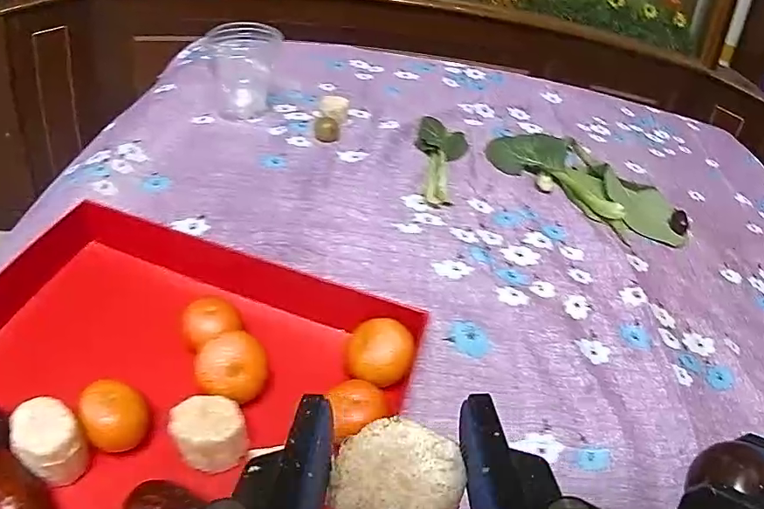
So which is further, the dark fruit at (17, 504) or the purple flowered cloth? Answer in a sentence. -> The purple flowered cloth is more distant.
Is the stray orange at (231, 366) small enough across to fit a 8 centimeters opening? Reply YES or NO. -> YES
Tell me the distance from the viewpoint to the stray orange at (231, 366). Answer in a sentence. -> It's about 24.0 centimeters away.
